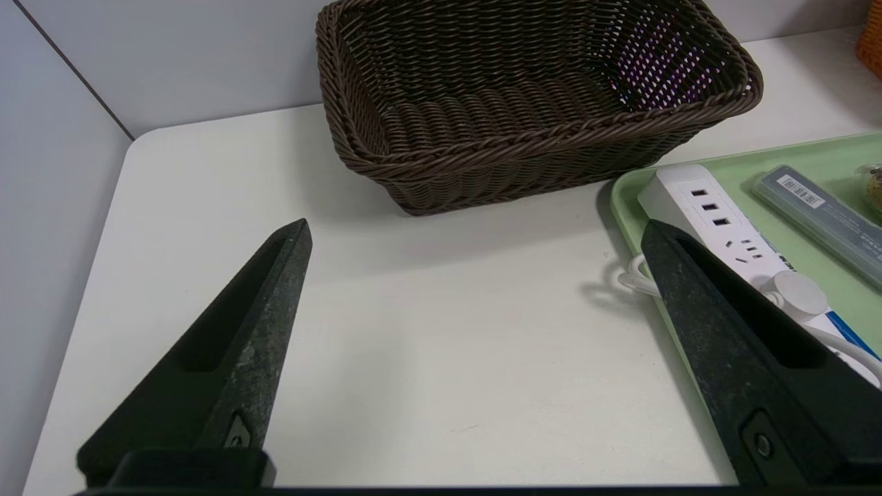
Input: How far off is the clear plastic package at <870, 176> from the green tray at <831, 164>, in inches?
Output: 1.4 in.
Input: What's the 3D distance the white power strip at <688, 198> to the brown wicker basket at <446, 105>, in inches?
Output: 9.0 in.
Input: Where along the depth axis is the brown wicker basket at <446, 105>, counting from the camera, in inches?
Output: 16.9 in.
